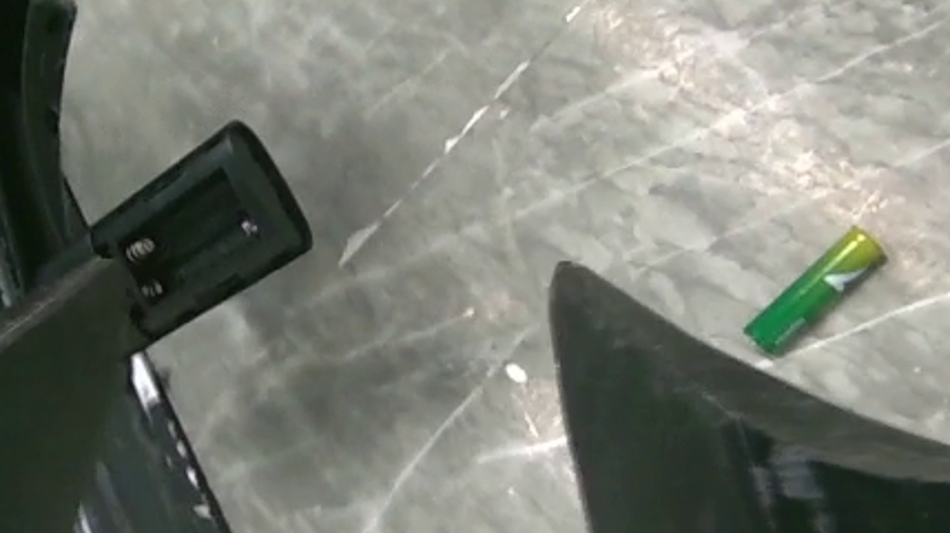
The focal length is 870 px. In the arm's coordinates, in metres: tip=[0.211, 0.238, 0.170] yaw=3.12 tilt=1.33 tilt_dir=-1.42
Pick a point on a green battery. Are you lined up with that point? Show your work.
Green battery: pixel (816, 288)
Going straight down, the gripper lands at: (650, 399)
Offset right in the picture: about 0.053 m
Offset up in the picture: about 0.024 m
Picture right, in the arm's axes = (cos(yaw), sin(yaw)) = (cos(3.12), sin(3.12)) = (-1.000, 0.022)
Picture up, in the arm's axes = (-sin(yaw), cos(yaw)) = (-0.022, -1.000)
Move = offset right * picture right + offset up * picture up = 0.053 * (-1.000, 0.022) + 0.024 * (-0.022, -1.000) = (-0.054, -0.023) m
Goal = tip + move = (0.211, 0.238) + (-0.054, -0.023) = (0.157, 0.215) m
Distance to move = sqrt((-0.054)^2 + (-0.023)^2) = 0.059 m
Lined up (within 0.02 m)? 0.059 >= 0.02, so no
